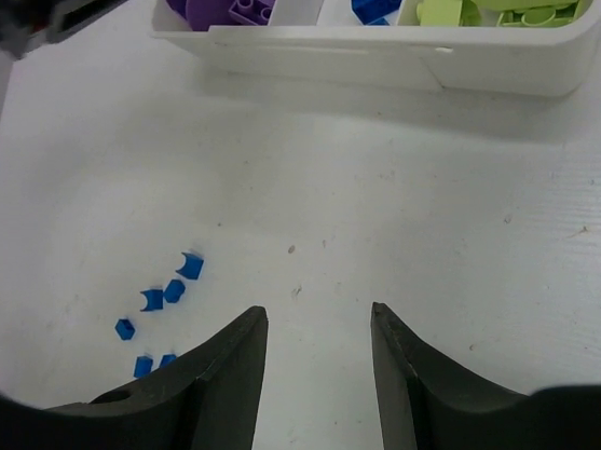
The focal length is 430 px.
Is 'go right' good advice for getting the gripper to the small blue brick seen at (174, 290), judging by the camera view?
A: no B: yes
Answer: A
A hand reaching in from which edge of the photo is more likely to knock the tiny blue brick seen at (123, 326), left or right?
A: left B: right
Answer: A
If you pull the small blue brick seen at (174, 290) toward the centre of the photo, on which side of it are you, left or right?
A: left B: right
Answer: B
